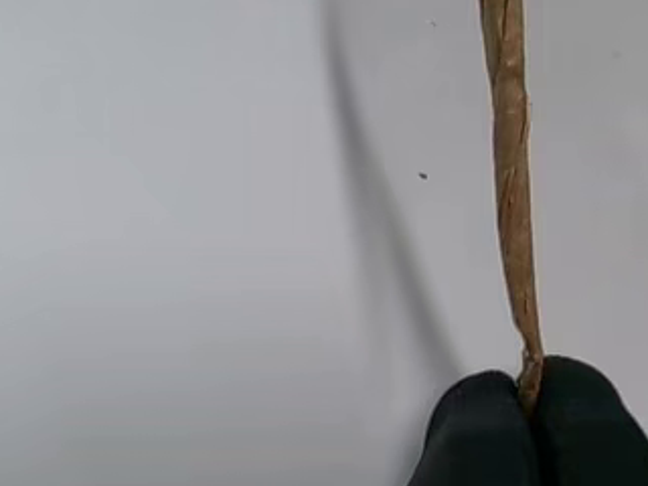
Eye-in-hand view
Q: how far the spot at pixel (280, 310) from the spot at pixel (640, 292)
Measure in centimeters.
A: 6 centimetres or so.
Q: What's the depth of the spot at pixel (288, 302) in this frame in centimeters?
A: The camera is 11 centimetres from the spot at pixel (288, 302).
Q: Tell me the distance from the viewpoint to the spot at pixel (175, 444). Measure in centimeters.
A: Estimated at 9 centimetres.
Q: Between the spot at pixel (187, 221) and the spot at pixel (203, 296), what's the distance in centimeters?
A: They're about 1 centimetre apart.
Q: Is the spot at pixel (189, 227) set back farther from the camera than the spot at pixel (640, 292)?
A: No.
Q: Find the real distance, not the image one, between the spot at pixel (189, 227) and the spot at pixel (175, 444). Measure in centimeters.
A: roughly 3 centimetres
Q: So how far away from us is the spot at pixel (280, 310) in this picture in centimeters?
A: 11 centimetres.
